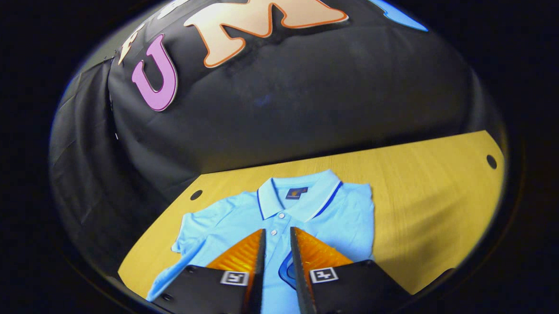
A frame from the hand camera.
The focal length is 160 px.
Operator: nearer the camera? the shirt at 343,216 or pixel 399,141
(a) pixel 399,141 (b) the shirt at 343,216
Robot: (b)
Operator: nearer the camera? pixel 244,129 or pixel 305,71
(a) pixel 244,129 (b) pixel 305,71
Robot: (b)
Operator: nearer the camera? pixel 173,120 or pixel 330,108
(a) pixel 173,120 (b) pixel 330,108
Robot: (b)
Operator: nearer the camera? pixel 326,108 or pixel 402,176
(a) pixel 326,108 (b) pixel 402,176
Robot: (b)
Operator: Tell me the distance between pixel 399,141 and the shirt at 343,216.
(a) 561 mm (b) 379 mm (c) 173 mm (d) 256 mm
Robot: (d)
